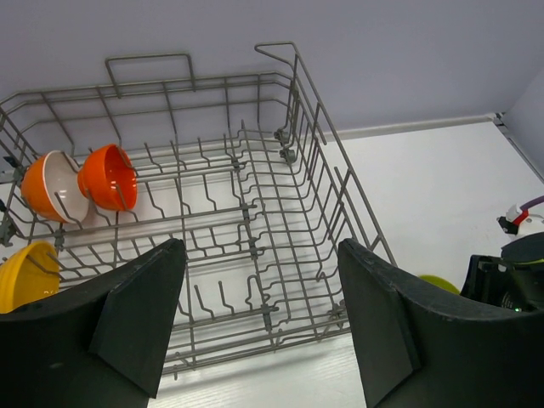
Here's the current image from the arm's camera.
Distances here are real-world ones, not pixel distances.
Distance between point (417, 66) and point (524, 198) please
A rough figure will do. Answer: roughly 35 cm
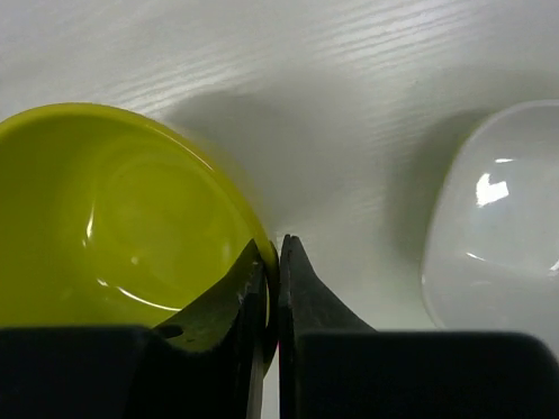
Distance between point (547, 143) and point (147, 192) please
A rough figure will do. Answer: roughly 17 cm
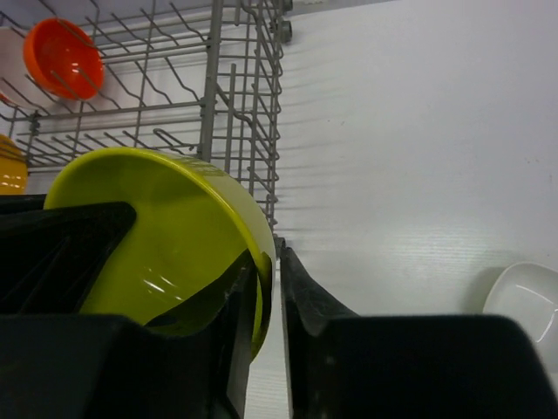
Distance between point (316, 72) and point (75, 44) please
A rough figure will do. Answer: roughly 37 cm
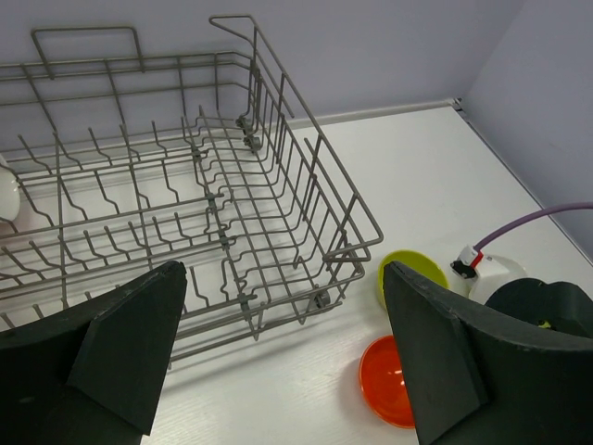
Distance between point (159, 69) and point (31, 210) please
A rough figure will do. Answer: roughly 29 cm
